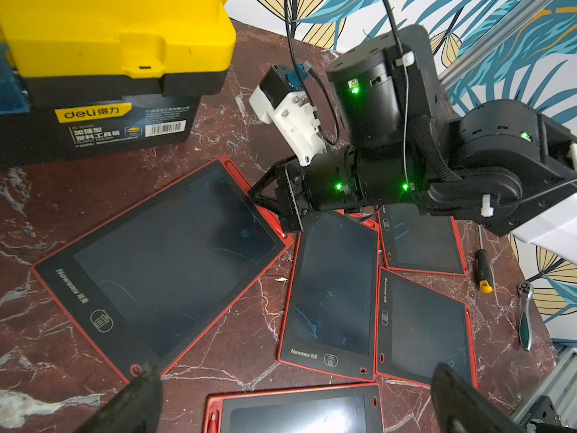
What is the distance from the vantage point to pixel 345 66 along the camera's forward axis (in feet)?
0.631

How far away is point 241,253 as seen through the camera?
1.076 ft

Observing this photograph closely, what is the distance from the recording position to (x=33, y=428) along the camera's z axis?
210mm

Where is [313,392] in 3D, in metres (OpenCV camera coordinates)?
(0.029, 0.191, 0.311)

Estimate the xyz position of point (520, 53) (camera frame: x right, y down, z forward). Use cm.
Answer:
(58.0, -38.2, 66.8)

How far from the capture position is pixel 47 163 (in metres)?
0.272

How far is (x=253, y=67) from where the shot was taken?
0.448m

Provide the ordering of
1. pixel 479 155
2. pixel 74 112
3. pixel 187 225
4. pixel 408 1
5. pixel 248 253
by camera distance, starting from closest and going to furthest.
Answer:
1. pixel 479 155
2. pixel 74 112
3. pixel 187 225
4. pixel 248 253
5. pixel 408 1

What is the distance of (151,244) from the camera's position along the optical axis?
28.7cm

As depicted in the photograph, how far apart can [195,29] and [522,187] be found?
25.3 centimetres

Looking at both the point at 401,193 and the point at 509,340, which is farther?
the point at 509,340

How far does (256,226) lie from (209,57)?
0.607 ft

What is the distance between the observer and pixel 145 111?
0.848 feet

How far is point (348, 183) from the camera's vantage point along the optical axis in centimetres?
24.9

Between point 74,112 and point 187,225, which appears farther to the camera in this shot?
point 187,225

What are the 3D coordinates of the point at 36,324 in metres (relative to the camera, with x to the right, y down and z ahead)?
(-0.209, 0.084, 0.231)

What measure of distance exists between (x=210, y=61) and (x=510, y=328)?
2.275 feet

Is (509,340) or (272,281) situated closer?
(272,281)

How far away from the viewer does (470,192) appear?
184 mm

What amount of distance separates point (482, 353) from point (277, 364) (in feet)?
1.341

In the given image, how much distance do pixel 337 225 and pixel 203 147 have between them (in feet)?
0.707

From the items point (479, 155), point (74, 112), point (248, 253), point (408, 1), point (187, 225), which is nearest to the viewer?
point (479, 155)

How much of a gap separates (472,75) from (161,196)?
879 mm
